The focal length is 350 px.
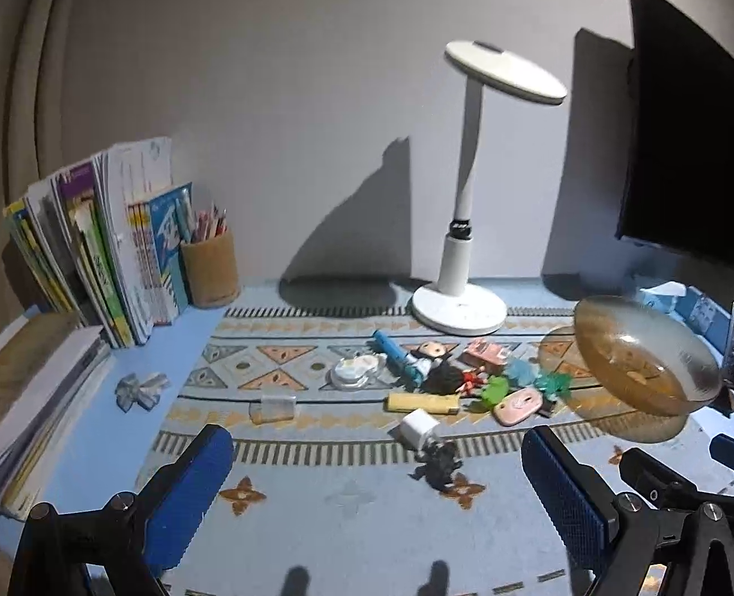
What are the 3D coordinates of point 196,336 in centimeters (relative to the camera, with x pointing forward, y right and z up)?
(48.0, -26.0, -5.4)

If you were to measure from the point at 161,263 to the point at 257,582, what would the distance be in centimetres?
45.4

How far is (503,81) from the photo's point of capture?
0.956 feet

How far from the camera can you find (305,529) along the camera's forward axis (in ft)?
0.763

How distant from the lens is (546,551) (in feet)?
0.659

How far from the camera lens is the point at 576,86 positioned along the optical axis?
46.3cm

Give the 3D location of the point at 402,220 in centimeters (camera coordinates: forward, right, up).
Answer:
(59.2, 6.1, 13.5)

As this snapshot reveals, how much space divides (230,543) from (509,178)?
648 millimetres

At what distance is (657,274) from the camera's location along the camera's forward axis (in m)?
0.634

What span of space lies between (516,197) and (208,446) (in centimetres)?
61.9

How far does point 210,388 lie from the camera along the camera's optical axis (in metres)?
0.381

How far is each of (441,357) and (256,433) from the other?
0.230m

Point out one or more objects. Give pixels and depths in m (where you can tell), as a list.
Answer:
- amber glass bowl (646,366)
- blue tube (394,353): 0.424 m
- white desk lamp (463,301): 0.557 m
- pencil cup (210,273): 0.533 m
- doll (432,361): 0.398 m
- dark monitor (705,149)

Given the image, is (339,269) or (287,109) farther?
(339,269)

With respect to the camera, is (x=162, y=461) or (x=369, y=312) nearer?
(x=162, y=461)

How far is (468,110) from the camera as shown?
0.439 metres

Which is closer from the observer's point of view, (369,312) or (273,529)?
(273,529)

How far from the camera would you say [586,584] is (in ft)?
0.533
